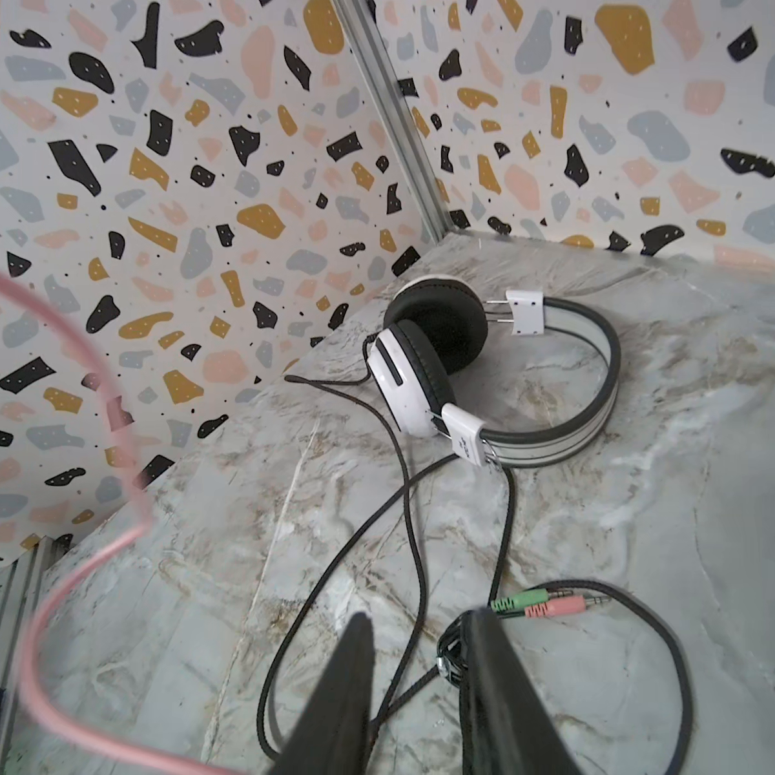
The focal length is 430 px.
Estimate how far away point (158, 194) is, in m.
0.551
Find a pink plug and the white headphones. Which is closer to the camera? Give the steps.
Pink plug: pixel (558, 606), depth ≈ 25.5 cm
White headphones: pixel (420, 359), depth ≈ 34.6 cm
Depths: 25.5 < 34.6
Answer: pink plug
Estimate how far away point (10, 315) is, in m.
0.512
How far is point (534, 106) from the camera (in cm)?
47.9
